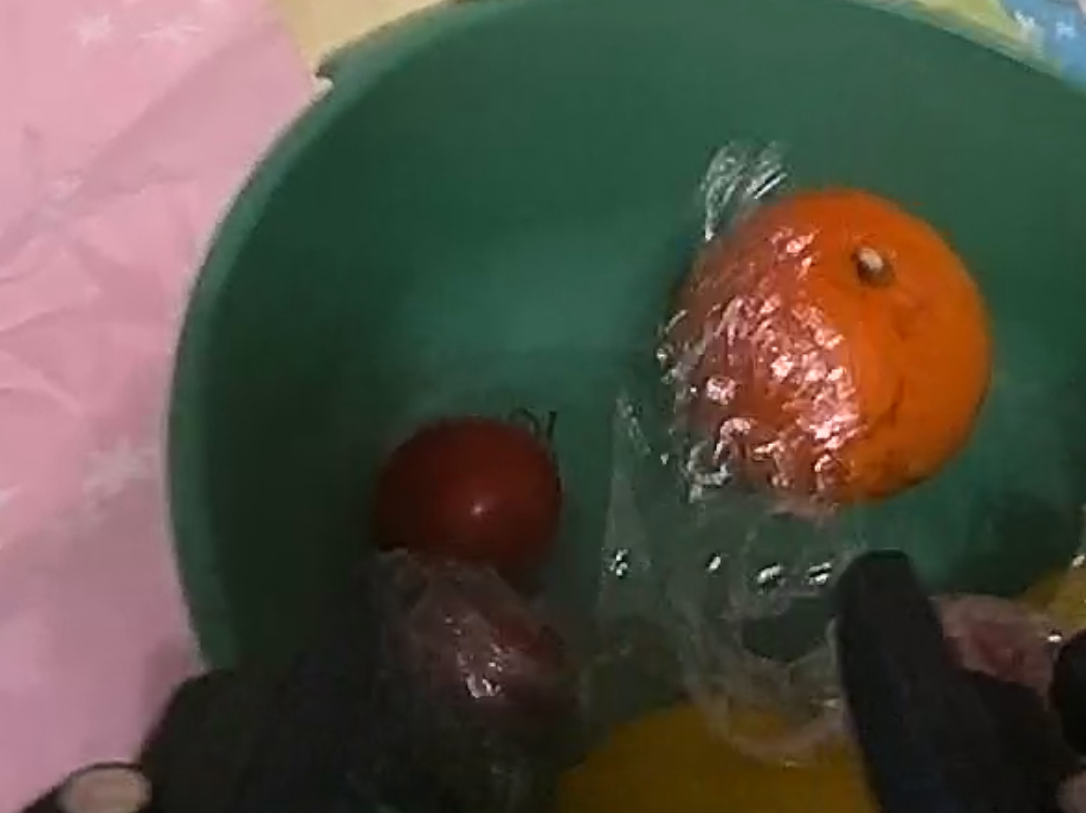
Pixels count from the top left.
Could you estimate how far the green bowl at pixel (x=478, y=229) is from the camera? 213 mm
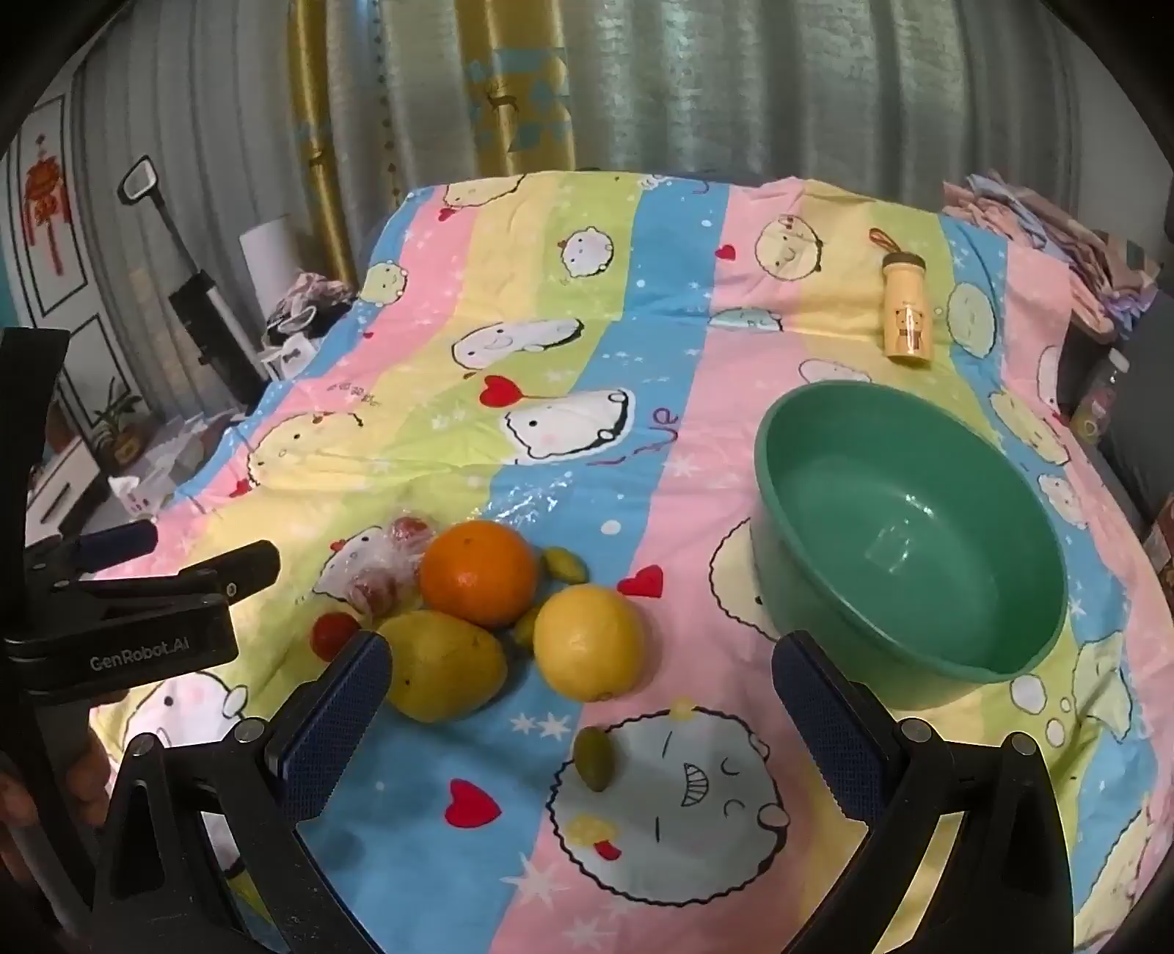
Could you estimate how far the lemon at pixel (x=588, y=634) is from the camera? 197 mm
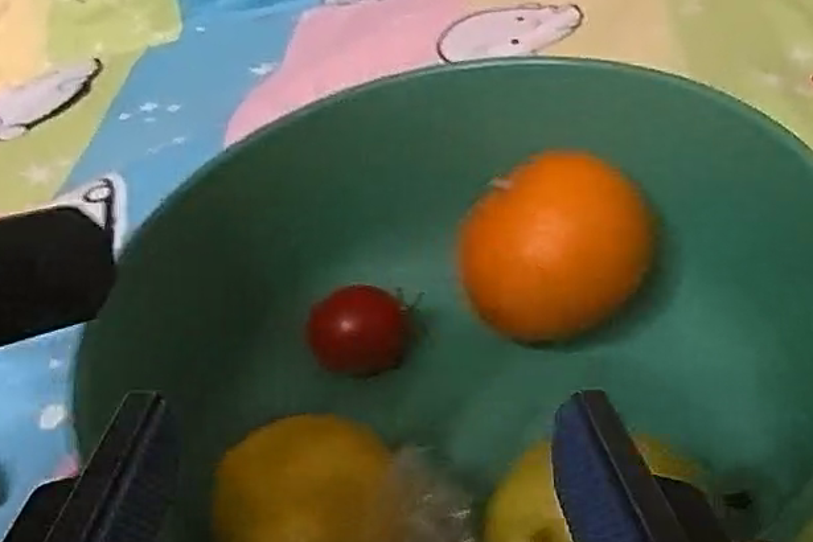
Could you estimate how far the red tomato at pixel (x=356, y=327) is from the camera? 268 mm
